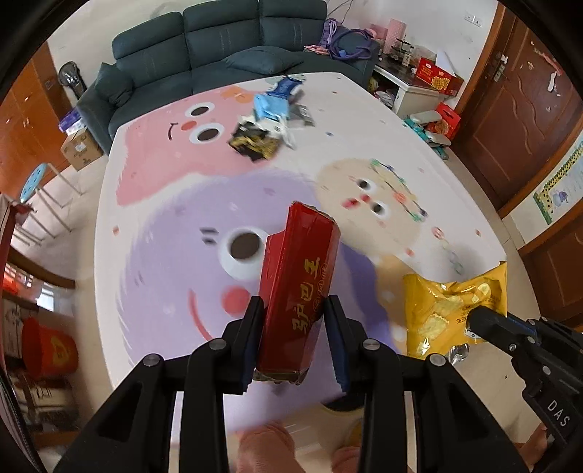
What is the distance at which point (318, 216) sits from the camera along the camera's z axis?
111 mm

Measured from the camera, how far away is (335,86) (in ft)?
1.51

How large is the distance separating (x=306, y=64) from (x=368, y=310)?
1.53 metres

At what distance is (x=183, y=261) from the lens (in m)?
0.25

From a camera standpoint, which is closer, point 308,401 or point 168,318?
point 308,401

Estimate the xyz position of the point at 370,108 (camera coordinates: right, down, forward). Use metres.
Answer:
(0.184, -0.317, 0.420)

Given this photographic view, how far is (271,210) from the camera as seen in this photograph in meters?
0.28

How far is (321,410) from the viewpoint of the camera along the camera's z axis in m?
0.18

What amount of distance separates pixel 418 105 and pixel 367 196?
1.61 m

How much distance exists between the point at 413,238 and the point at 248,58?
1.34 meters

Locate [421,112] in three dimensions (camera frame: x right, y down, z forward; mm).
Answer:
(1020, -1045, 1296)

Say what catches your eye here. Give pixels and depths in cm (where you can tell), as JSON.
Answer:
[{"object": "dark sofa", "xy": [226, 51]}, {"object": "cardboard box", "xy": [80, 147]}, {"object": "red bucket", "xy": [49, 349]}, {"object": "table", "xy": [383, 120], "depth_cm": 39.9}, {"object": "red box", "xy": [299, 287], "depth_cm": 10.4}, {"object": "yellow wrapper", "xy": [456, 309], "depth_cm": 10.4}]

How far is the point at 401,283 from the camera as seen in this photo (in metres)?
0.24

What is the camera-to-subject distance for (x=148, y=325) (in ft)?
0.69

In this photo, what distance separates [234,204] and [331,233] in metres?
0.20

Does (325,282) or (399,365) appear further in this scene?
(325,282)

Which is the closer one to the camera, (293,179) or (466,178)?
(293,179)

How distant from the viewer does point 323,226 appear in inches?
4.38
